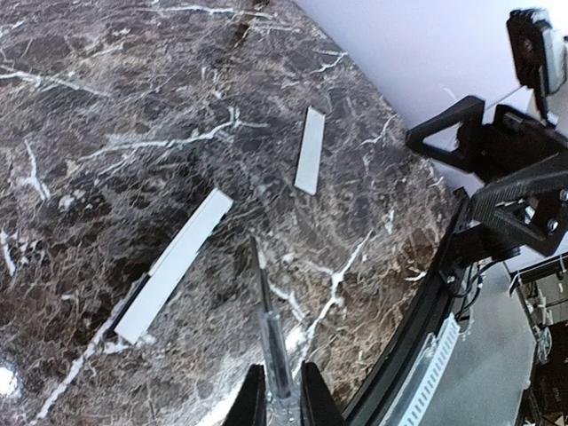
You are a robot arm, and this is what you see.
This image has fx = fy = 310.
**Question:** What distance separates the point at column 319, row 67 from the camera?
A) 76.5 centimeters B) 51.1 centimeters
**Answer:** B) 51.1 centimeters

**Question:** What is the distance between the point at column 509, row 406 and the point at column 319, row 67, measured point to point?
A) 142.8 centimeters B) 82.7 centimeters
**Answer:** B) 82.7 centimeters

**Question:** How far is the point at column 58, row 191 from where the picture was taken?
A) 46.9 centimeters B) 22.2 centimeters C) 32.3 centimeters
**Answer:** B) 22.2 centimeters

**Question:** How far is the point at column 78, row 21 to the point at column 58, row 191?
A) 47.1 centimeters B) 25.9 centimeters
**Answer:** B) 25.9 centimeters

